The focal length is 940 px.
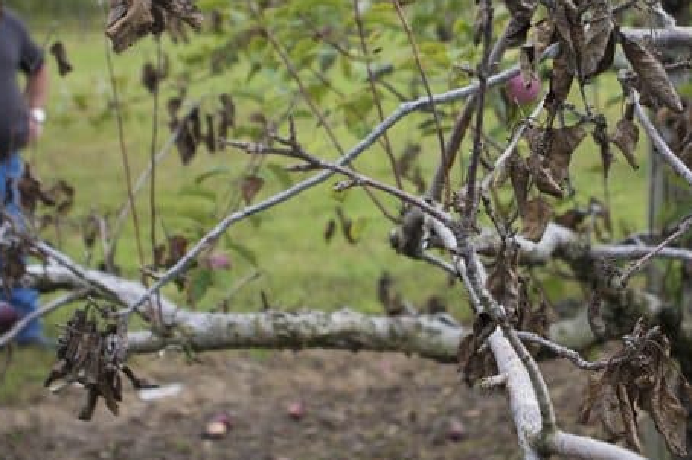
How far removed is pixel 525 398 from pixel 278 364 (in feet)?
10.6

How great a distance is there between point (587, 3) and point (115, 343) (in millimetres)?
825

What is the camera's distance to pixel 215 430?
3646mm

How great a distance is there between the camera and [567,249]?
2.09 metres

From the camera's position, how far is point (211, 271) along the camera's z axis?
8.20ft

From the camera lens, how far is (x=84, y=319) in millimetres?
1522

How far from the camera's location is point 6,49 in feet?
13.5

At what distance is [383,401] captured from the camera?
12.9 ft

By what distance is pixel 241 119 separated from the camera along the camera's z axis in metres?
5.06

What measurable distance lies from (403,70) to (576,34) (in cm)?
181

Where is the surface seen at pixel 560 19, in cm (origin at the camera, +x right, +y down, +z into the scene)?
(26, -25, 109)

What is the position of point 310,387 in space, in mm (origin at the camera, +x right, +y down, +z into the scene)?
(-139, 654, 4061)

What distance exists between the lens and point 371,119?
3303 mm

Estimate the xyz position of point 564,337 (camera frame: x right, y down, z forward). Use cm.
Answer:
(56, 27, 240)

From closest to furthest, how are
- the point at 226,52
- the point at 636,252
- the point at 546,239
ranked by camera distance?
1. the point at 636,252
2. the point at 546,239
3. the point at 226,52

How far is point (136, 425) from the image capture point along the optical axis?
3.72m

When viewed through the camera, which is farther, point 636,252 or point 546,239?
point 546,239

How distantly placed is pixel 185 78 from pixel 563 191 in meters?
2.31

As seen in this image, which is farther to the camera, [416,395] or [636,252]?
[416,395]

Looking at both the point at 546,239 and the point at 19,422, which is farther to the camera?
the point at 19,422

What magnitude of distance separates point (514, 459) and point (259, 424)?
100 centimetres

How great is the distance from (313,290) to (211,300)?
53 centimetres

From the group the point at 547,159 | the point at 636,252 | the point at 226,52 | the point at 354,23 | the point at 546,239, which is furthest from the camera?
the point at 226,52
